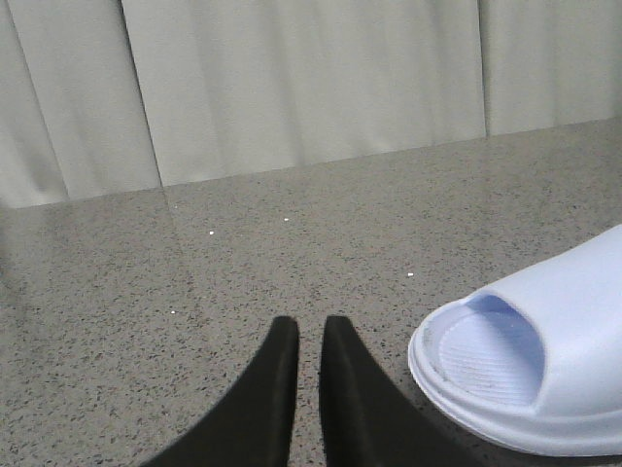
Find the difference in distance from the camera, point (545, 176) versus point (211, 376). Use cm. 20.7 cm
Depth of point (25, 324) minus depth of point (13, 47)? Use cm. -18.7 cm
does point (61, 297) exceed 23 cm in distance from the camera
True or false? true
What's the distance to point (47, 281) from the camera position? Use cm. 40.7 cm
